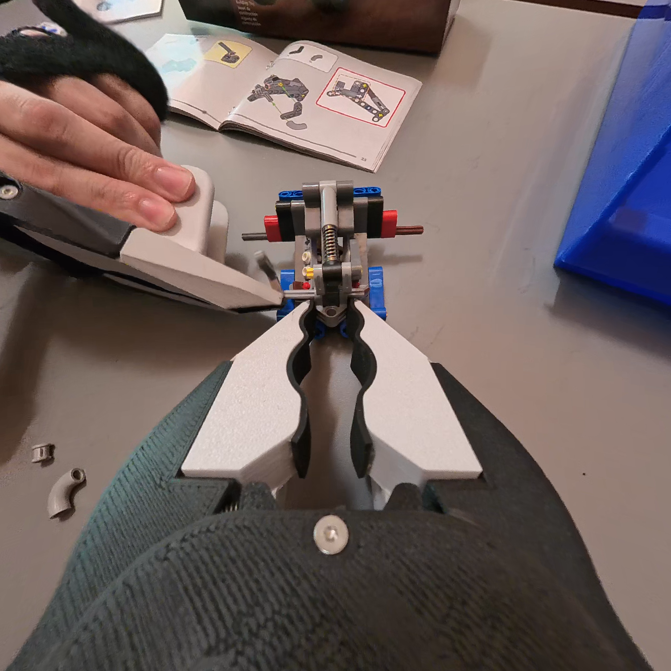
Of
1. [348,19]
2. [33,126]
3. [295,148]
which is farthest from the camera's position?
[348,19]

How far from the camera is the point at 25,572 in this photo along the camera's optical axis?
13.5 centimetres

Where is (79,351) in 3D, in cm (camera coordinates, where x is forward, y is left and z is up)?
(17.2, 15.3, -1.0)

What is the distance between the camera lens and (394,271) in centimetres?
17.8

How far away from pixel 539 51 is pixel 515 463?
33.8 centimetres

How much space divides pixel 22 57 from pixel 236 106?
0.472 ft

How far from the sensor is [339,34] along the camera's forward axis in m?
0.251

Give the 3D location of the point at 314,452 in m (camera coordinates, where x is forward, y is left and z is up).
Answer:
(0.146, 0.011, -0.058)

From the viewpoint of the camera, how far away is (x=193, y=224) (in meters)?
0.128

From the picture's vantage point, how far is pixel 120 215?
0.118 metres

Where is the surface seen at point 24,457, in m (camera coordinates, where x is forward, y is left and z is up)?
(0.153, 0.164, -0.065)

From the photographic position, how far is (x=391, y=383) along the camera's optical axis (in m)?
0.086

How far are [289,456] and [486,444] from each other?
0.047 metres

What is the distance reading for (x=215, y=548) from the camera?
0.048m

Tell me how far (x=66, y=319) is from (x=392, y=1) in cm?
32.8

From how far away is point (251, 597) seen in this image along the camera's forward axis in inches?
1.69

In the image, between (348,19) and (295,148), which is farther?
(348,19)

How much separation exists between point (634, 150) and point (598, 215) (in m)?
0.028

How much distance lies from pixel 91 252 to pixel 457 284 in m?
0.176

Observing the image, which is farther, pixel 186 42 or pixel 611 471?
pixel 186 42

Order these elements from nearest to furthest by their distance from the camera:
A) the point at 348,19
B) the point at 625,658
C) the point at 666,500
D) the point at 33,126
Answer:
the point at 625,658 < the point at 33,126 < the point at 666,500 < the point at 348,19

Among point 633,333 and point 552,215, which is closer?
point 633,333

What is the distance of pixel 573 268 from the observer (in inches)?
6.42
